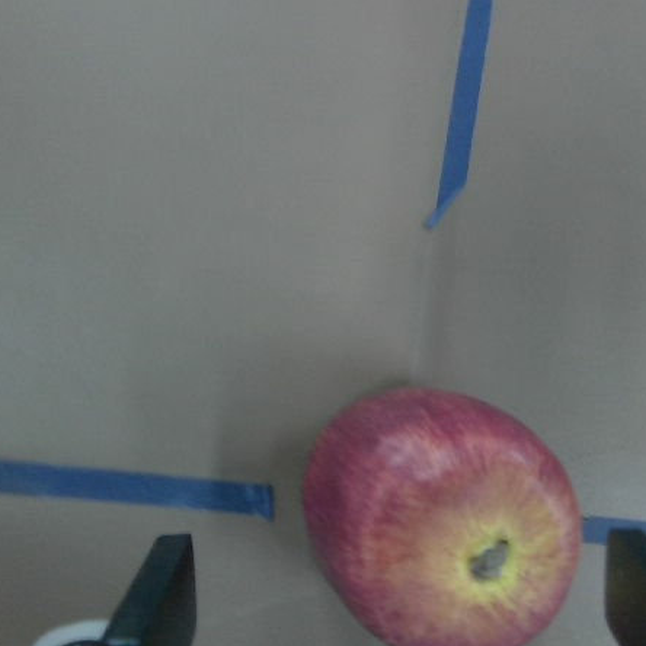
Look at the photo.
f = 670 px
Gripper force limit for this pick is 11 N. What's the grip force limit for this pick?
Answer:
The grip force limit is 11 N.
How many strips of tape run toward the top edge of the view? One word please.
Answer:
One
What distance lies between the apple located at (441, 520) and the tips of the gripper?
Answer:
My estimate: 0.7 inches.
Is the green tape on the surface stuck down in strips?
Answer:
The tape is in strips, but it's blue, not green.
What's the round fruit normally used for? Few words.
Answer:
Eating as food
